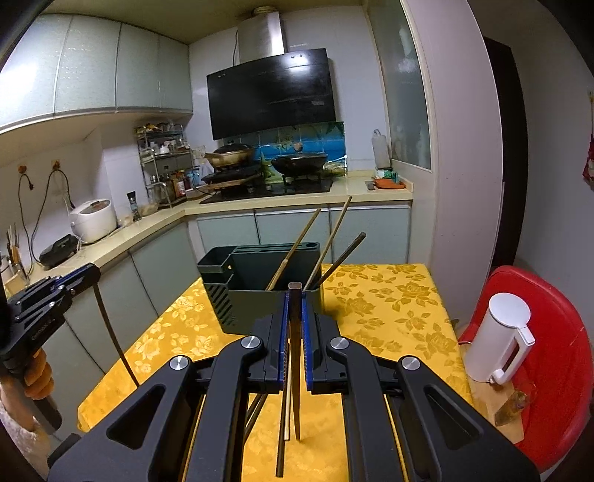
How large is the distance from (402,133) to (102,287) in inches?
61.27

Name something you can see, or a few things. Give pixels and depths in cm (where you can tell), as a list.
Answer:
- rice cooker [94,220]
- red stool [557,370]
- dark green utensil holder [259,296]: 37.4 cm
- white kettle [498,345]

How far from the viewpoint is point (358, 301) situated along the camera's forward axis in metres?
0.478

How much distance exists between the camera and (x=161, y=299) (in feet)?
3.272

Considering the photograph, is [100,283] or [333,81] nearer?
[100,283]

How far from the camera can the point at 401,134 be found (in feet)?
3.388

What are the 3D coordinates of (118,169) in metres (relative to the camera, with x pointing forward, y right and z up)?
(1.045, -1.088, 0.453)

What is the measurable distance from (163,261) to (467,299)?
1.465 metres

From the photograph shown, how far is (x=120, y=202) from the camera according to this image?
1085mm

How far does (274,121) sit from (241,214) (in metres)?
0.667

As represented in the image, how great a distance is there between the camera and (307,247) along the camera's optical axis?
1.251 feet

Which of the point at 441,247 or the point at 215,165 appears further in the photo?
the point at 215,165

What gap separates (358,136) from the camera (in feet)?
4.459

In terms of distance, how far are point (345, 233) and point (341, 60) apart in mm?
1188

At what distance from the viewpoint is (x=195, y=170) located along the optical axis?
5.171 ft

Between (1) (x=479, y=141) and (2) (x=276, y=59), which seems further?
(2) (x=276, y=59)

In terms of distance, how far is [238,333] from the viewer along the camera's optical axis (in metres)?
0.428

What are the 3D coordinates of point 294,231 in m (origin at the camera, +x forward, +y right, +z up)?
(1.114, -0.002, 0.056)
